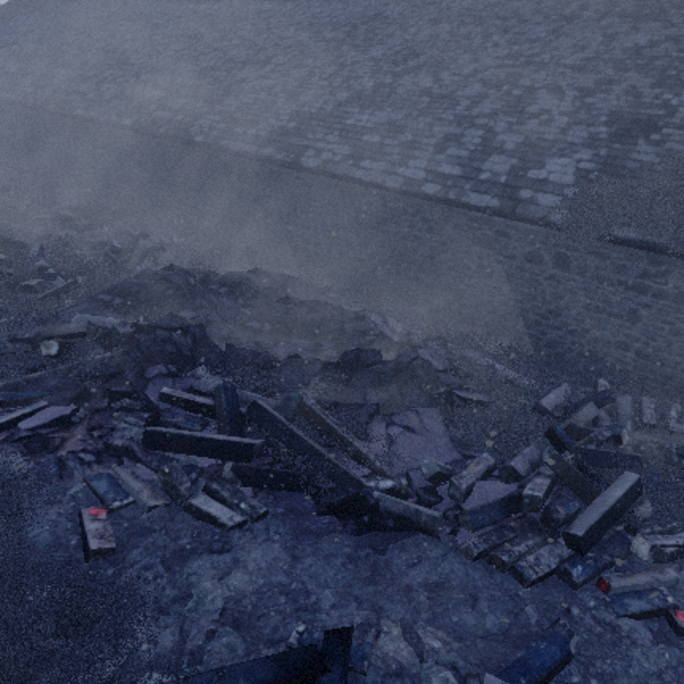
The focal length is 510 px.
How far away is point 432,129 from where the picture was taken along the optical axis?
12022mm

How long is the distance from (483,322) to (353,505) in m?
6.41

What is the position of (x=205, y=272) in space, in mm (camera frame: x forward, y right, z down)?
(11201, -2800, -1498)

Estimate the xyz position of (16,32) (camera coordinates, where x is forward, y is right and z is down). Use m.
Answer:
(29.90, -17.52, -17.02)

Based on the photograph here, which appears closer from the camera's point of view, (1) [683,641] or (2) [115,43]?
(1) [683,641]

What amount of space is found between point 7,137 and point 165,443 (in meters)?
26.1

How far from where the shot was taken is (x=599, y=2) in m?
12.1

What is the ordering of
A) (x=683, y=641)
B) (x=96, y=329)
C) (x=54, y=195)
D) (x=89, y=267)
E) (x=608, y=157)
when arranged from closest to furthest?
(x=683, y=641) < (x=96, y=329) < (x=608, y=157) < (x=89, y=267) < (x=54, y=195)

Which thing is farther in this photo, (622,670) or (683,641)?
(683,641)

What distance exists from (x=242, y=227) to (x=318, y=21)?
8.30 meters

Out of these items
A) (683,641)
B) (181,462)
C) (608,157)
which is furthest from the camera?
(608,157)

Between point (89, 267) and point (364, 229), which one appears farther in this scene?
point (364, 229)

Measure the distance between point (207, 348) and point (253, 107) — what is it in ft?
34.7

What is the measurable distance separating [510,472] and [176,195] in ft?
50.5

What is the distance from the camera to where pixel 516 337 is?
10477 millimetres

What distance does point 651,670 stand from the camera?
4.16 metres

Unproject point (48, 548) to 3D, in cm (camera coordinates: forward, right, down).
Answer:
(516, -266, 190)

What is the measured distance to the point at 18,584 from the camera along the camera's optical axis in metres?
4.57

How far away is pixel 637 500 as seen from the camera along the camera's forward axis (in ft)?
19.0

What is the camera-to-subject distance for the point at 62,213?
51.0 ft

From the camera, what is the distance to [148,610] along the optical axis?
4463mm

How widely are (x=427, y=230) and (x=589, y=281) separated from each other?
3790 millimetres

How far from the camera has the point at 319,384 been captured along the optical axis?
7844mm
